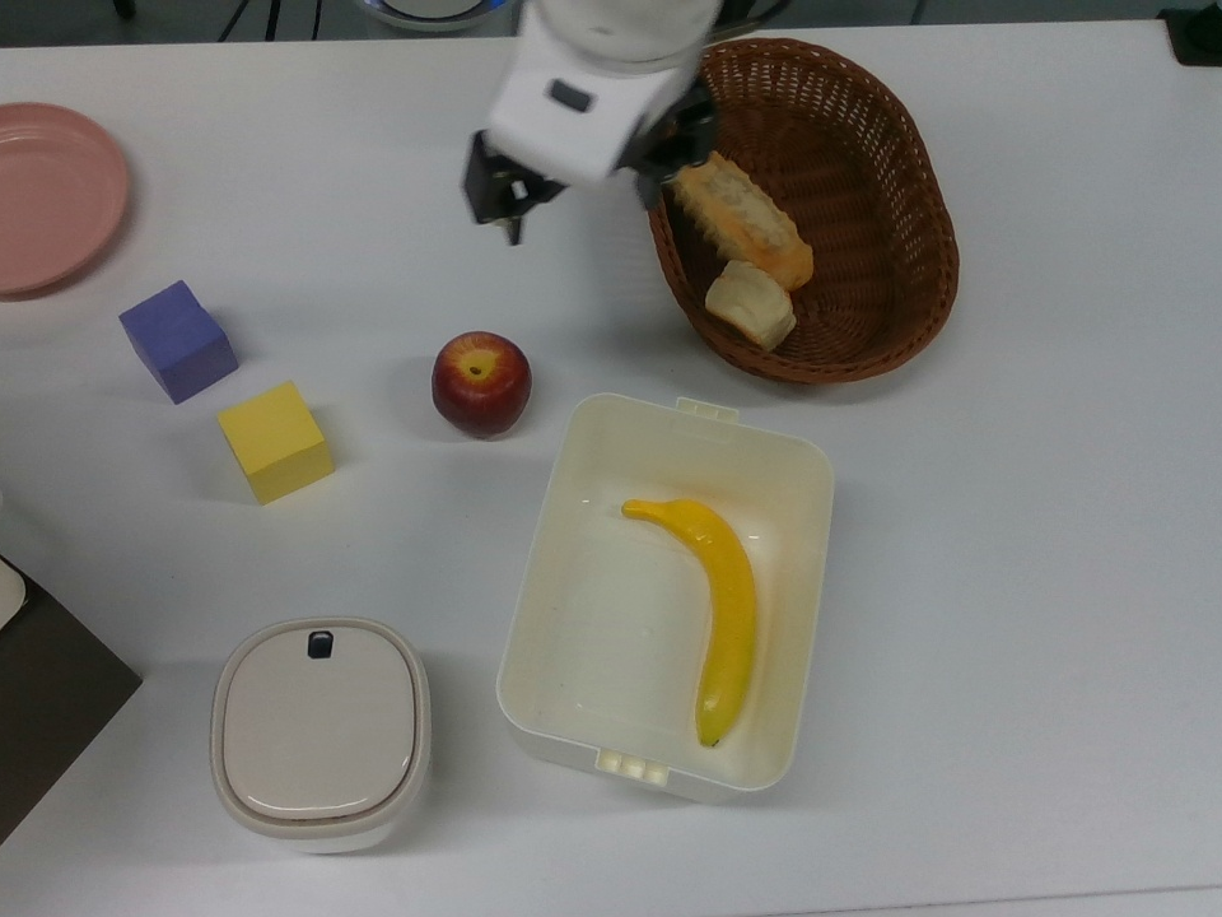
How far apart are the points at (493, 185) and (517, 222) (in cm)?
5.6
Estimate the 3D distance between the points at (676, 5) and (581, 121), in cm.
6.6
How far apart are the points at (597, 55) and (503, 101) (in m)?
0.048
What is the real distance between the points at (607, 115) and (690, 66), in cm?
5.4
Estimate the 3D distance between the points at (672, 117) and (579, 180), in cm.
14.5
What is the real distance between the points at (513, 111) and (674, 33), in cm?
8.0
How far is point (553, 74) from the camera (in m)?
0.527
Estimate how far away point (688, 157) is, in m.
0.691
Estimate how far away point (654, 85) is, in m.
0.525
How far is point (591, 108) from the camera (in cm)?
52.5
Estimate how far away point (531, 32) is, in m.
0.529
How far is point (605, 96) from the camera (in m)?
0.524
